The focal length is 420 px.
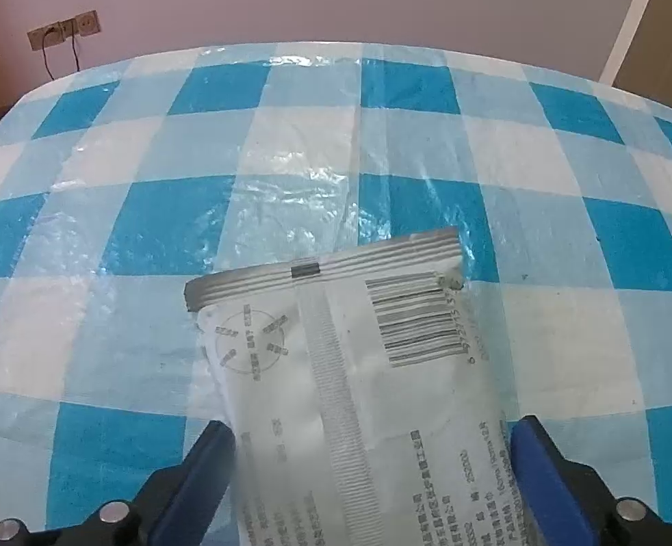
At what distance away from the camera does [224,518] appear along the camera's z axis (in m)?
0.111

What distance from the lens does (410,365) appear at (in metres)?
0.114

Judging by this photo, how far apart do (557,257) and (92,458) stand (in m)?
0.201

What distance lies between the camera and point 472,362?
11.5cm

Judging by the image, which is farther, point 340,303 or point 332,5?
point 332,5

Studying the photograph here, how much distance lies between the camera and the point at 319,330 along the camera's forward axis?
0.121m

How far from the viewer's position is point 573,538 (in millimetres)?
62

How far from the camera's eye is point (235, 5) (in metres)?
1.086

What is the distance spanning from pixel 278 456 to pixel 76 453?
83 mm

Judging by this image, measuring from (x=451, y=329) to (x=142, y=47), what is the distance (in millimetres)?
1528

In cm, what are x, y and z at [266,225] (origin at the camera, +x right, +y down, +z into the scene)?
(-2.9, -2.0, 17.3)

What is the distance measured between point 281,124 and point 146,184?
0.248ft

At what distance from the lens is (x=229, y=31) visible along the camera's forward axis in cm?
116.7

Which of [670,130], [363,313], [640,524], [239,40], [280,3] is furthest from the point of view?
[239,40]

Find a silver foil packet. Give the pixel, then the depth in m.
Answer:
(276, 388), 0.113 m

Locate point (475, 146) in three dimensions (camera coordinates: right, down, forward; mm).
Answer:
(70, -67, 202)

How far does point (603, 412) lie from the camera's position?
12.6cm

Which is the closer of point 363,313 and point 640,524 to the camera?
point 640,524
